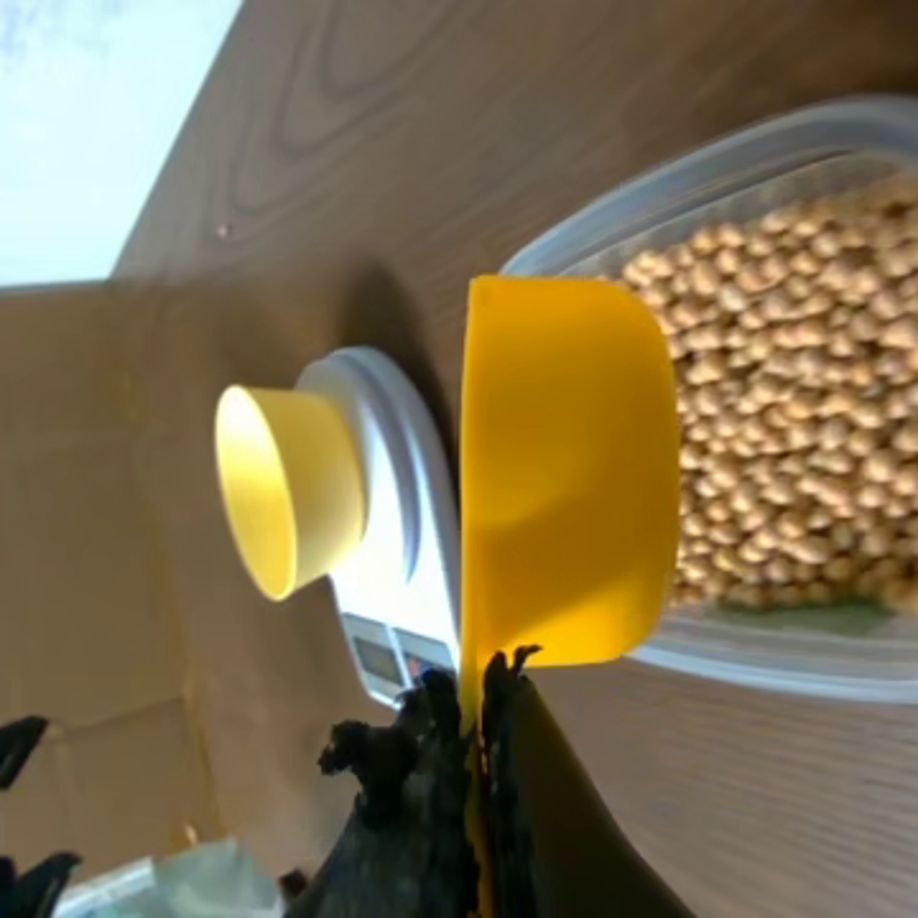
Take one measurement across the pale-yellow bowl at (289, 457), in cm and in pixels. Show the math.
Real size ≈ 10.1 cm
Edge pixels: (279, 390), (303, 583)
Size in pixels = √((303 − 279)² + (583 − 390)²) = 194 px
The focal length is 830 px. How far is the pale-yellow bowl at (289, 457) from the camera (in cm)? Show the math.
Distance from the camera = focal length × real size / size in pixels = 830 × 10.1 / 194 = 43.2 cm
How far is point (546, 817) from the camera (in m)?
0.07
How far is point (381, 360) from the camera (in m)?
0.44
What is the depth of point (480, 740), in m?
0.08
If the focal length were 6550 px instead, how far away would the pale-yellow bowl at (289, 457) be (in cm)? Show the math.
Distance from the camera = focal length × real size / size in pixels = 6550 × 10.1 / 194 = 341.0 cm
